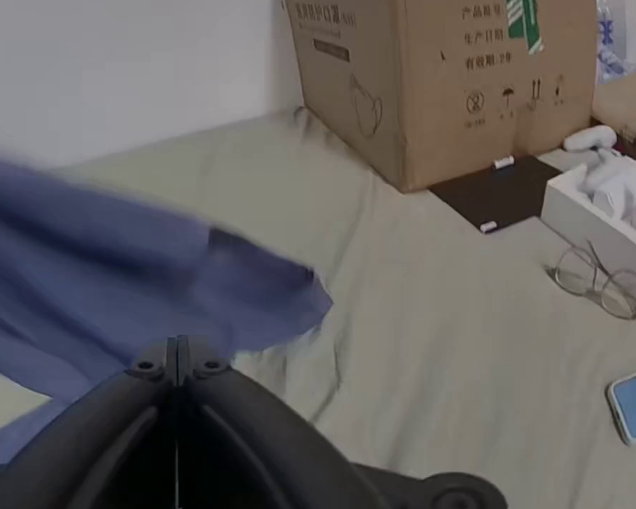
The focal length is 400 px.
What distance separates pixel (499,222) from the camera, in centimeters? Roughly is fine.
61cm
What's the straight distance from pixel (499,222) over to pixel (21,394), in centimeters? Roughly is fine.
70cm
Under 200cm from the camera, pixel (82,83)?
Yes
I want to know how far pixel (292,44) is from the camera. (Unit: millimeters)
1061mm
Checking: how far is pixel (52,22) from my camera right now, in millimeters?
768mm
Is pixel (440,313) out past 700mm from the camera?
No
